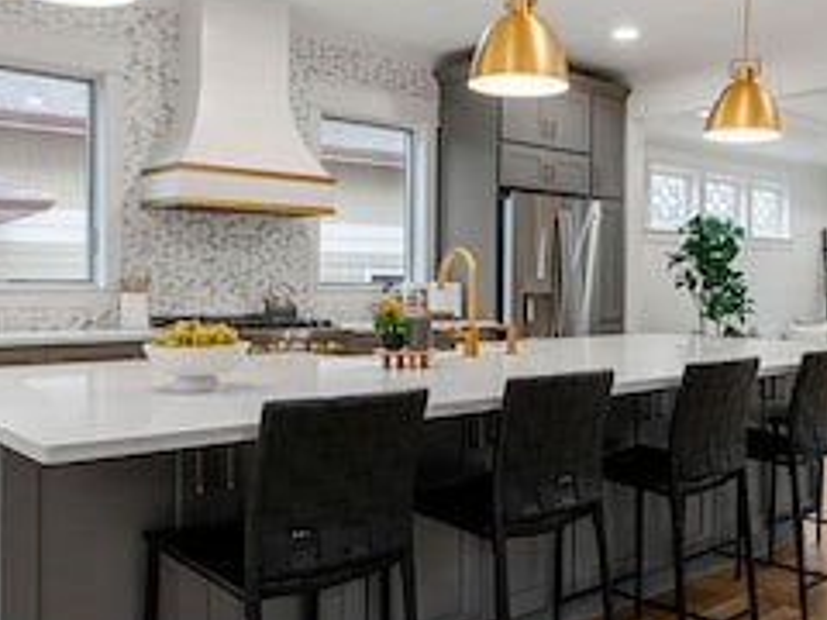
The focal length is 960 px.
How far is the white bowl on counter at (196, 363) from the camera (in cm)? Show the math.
Edges: (146, 358), (248, 355)
True span ≈ 25.0 cm
Apparent span = sqrt((248 - 146)^2 + (358 - 355)^2) = 102 px
Distance from the camera = focal length * true span / apparent span = 960 * 25.0 / 102 = 235.3 cm
